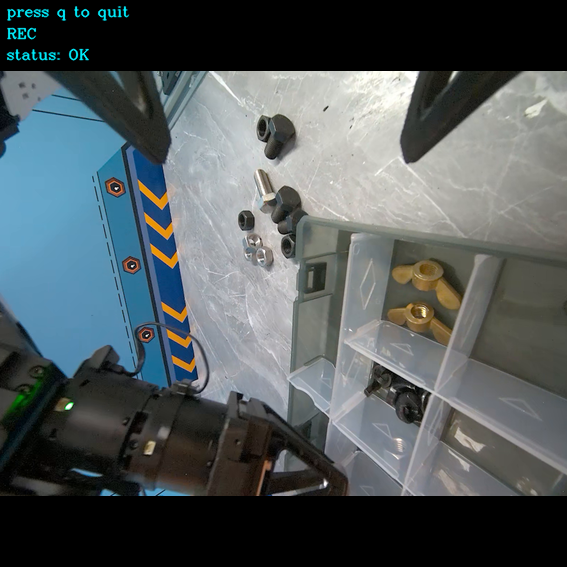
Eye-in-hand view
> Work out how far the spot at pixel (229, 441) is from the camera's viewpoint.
0.143 metres.
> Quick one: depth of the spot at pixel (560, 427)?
0.115 metres.
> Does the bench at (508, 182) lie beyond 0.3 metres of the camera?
No.
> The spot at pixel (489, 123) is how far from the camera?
0.142 metres.
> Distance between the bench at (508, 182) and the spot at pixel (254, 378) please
0.408 metres.
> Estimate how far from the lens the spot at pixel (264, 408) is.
0.180 metres.
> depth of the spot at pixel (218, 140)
0.392 metres.
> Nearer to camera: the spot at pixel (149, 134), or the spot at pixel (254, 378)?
The spot at pixel (149, 134).
